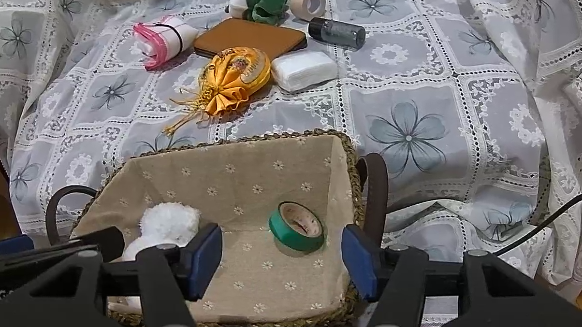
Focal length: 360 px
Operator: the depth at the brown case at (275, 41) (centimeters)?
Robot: Estimated at 42.3 centimeters.
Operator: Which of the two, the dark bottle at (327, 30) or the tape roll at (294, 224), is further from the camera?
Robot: It's the dark bottle.
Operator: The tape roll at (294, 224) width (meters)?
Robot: Close to 0.051 meters.
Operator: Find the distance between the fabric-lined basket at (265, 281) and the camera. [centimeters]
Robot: 30.0 centimeters or so.
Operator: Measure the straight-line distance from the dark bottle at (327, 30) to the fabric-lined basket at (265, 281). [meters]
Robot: They're about 0.291 meters apart.
